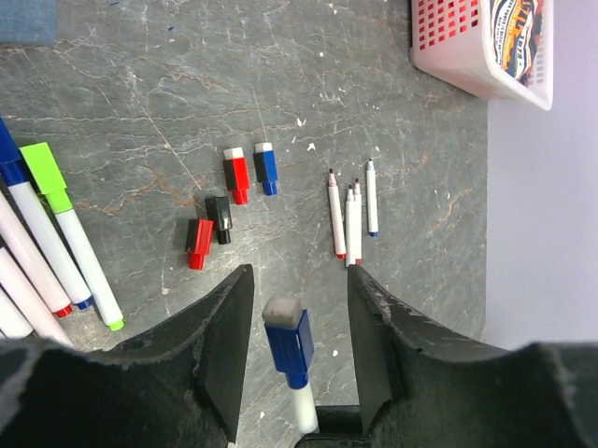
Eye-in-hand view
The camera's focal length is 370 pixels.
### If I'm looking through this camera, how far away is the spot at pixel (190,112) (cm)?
I'd estimate 24.5 centimetres.

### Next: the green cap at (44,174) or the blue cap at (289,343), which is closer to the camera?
the blue cap

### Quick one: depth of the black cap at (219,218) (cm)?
It's about 24.9 centimetres away.

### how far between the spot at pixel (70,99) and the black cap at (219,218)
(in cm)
Around 10.8 centimetres.

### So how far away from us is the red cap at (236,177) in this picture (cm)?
It's roughly 25.9 centimetres from the lens.

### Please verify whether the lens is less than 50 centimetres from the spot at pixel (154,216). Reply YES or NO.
YES

